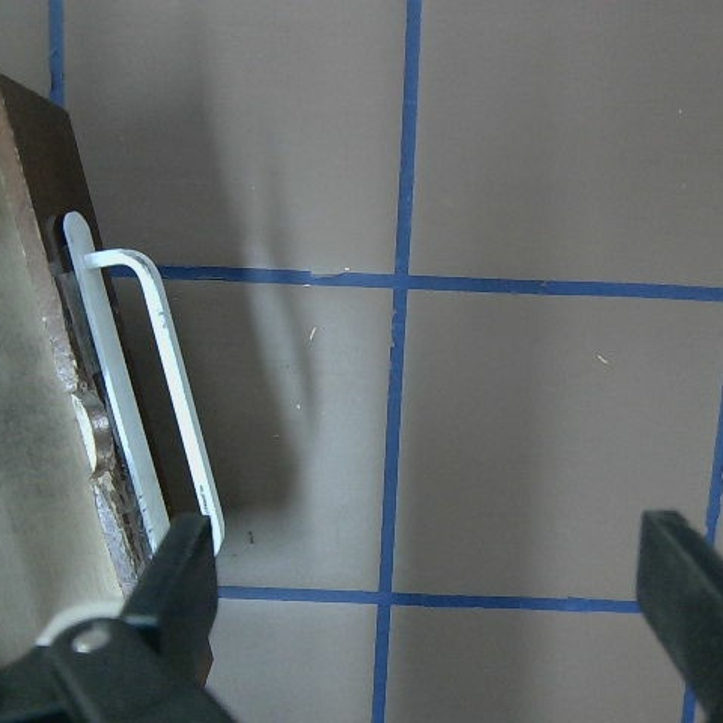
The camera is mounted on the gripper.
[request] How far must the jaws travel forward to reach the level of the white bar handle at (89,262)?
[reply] 182 mm more.
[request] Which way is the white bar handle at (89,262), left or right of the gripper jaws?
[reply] left
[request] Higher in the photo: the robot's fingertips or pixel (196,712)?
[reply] The robot's fingertips are higher in the photo.
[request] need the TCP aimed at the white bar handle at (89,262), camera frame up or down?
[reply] Up in the wrist-cam view.
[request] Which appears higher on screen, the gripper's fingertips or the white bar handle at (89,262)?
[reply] In the shot, the white bar handle at (89,262) appears higher than the gripper's fingertips.
